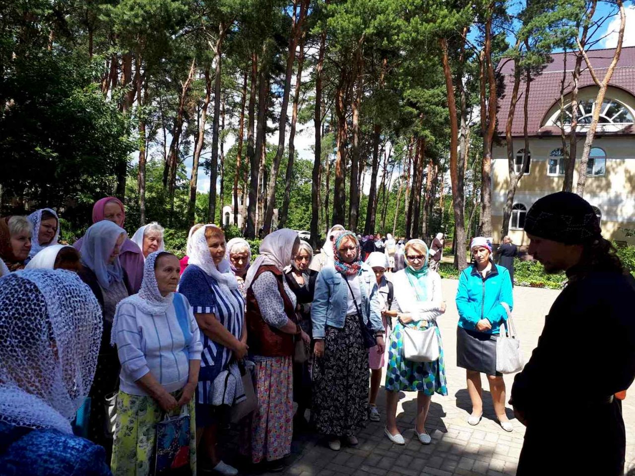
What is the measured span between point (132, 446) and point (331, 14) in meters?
18.3

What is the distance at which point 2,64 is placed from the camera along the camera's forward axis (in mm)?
13430

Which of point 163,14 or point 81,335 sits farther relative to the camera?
point 163,14

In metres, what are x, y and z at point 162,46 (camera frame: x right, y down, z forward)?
(-6.04, -7.48, 18.66)

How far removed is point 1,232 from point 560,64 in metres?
38.4

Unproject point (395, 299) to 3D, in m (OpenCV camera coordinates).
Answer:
(0.77, 0.61, 4.73)

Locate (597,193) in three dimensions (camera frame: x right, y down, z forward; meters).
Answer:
(18.00, -2.89, 30.73)

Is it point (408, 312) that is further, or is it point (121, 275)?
point (408, 312)

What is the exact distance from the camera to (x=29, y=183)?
1413cm

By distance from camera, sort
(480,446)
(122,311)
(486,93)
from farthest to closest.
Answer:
(486,93) → (480,446) → (122,311)

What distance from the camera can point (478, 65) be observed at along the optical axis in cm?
2197

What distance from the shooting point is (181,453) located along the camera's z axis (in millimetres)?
3174

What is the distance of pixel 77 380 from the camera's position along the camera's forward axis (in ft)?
4.75

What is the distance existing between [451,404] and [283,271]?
295 centimetres

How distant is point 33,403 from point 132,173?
19.0 meters

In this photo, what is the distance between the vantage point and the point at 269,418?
3.99 m

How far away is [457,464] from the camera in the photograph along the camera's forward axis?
420 centimetres

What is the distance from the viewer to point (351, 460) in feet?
13.8

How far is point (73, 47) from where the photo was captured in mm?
20078

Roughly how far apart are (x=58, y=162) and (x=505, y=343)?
1313 cm

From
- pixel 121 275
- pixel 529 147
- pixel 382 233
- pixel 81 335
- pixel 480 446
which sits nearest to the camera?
pixel 81 335

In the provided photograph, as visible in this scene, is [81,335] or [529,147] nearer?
[81,335]

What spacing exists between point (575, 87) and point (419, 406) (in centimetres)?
2276
